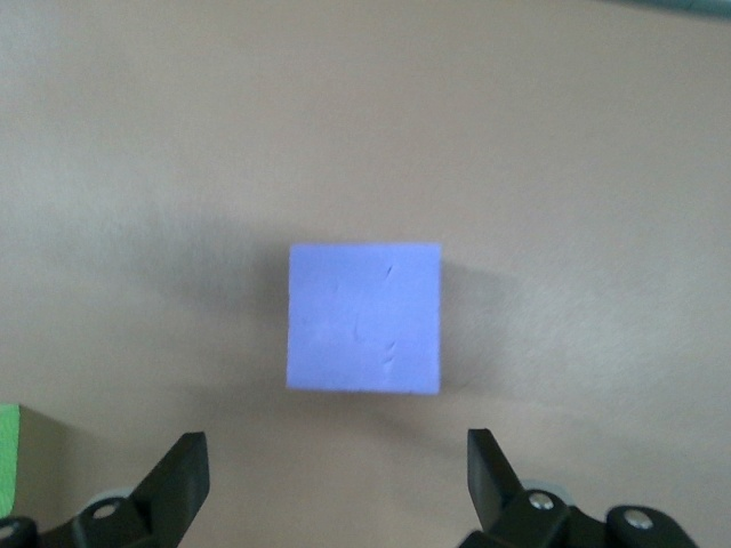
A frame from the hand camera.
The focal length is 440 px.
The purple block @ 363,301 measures 6.2 centimeters across.
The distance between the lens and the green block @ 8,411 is 25.2 centimeters.
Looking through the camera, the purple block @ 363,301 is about 18.1 centimeters away.
